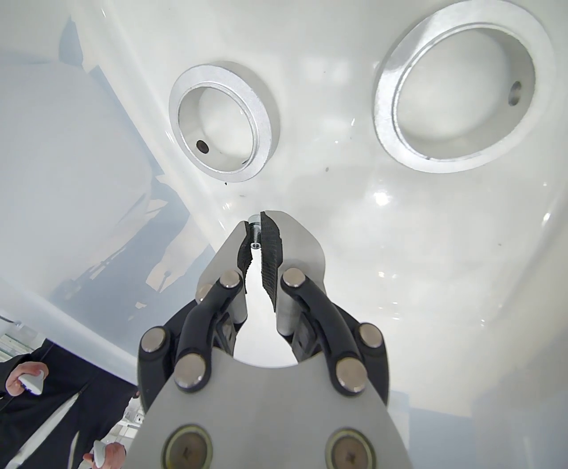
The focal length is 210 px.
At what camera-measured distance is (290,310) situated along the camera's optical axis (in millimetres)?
85

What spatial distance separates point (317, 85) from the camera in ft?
0.259

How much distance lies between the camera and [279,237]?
0.357 feet

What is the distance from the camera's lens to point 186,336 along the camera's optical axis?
0.066 metres

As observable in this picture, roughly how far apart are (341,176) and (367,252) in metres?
0.055

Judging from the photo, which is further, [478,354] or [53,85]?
[478,354]

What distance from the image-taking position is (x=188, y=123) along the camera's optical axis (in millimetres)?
99

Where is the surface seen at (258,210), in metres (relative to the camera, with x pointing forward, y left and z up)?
(0.134, 0.011, 0.011)

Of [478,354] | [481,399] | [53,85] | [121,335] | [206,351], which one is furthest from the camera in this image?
[481,399]

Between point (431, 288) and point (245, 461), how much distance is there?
14.0 cm

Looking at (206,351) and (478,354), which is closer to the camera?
(206,351)

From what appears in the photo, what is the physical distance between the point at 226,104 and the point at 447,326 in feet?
0.695

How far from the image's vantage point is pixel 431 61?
6.3 centimetres

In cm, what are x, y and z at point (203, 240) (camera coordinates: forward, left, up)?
(17.3, 5.8, -1.1)

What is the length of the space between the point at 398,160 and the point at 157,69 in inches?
4.37

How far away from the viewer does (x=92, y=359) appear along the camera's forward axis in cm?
8.4

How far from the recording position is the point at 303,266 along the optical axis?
98mm

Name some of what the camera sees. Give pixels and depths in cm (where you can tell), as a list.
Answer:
- small threaded screw (253, 231)
- white tray (443, 266): 11.8 cm
